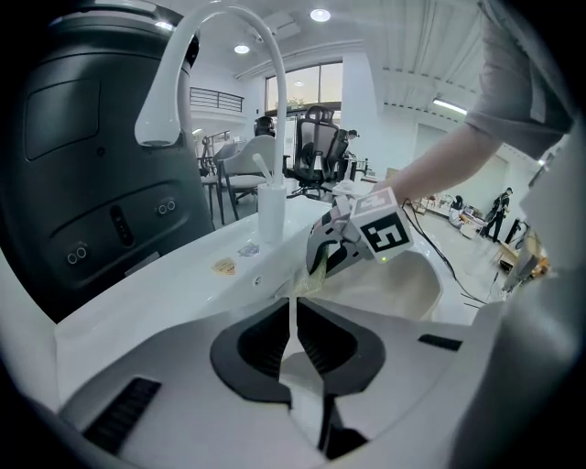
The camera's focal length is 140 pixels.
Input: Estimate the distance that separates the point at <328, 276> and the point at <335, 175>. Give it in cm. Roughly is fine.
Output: 238 cm
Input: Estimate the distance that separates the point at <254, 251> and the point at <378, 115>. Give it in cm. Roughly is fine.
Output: 521 cm
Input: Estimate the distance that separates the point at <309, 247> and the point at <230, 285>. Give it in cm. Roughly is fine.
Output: 15 cm
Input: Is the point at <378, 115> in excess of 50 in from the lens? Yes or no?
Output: Yes
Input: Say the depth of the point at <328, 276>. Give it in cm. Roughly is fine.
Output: 26 cm
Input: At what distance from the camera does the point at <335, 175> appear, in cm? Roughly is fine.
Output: 227 cm
